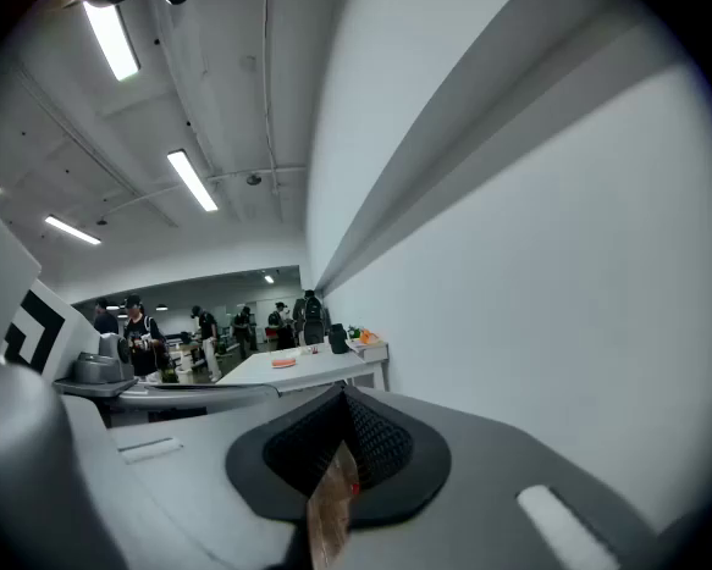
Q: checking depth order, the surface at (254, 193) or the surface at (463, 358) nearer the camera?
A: The surface at (463, 358)
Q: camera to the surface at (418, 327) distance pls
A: 75.0 centimetres
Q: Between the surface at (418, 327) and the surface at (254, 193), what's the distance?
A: 322.2 centimetres
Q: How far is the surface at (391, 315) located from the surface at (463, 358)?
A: 47.1 centimetres
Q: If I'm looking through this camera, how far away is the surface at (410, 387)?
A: 82.9 centimetres
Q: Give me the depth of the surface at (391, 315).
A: 96.4 centimetres
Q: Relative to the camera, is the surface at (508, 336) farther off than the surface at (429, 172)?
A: No
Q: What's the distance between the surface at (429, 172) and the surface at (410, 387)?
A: 92.6 centimetres
